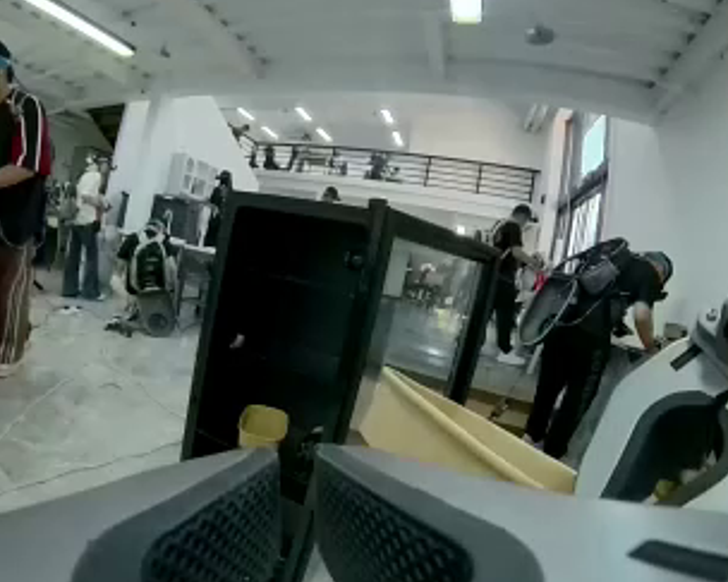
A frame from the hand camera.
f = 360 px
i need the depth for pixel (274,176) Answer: Approximately 4.8m.
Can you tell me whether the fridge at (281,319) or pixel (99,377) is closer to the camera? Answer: The fridge at (281,319).
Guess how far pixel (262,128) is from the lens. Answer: Approximately 4.8m.
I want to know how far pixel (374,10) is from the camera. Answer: Approximately 2.2m.
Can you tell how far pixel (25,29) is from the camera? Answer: Approximately 2.2m.
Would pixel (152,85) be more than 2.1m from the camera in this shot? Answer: Yes.
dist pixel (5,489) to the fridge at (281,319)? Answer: Approximately 1.1m.
